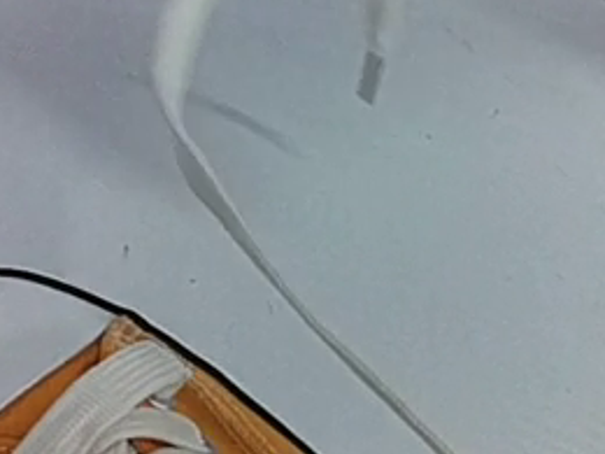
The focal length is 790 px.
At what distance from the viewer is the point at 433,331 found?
0.857 ft

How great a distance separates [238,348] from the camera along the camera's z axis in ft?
0.803

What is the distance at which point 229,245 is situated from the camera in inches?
10.58

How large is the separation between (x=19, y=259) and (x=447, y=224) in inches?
6.07

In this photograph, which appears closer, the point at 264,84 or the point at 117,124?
the point at 117,124

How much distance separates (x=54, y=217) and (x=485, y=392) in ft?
0.506

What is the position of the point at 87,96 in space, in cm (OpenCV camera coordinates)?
(-8.4, -5.0, 29.9)

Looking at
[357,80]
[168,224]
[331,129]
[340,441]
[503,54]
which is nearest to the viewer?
[340,441]

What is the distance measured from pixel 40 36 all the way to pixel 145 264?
0.405 ft

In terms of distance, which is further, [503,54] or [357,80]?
[503,54]

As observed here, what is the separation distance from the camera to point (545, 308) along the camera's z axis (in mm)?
277

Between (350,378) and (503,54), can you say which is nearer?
(350,378)

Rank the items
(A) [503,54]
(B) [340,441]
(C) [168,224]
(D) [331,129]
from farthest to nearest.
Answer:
(A) [503,54]
(D) [331,129]
(C) [168,224]
(B) [340,441]

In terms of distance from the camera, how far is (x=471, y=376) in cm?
25.4

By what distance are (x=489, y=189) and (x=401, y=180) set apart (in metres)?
0.038

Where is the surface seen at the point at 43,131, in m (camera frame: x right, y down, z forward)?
(-0.097, -0.034, 0.284)

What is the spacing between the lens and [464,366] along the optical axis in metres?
0.256

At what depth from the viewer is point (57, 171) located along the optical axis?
0.899 feet

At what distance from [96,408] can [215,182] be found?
141 mm

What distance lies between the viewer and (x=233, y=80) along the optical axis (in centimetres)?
32.1

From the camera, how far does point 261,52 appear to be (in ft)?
1.099

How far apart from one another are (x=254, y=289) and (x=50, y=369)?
0.300 feet

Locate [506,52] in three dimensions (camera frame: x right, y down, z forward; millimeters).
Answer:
(99, -86, 374)
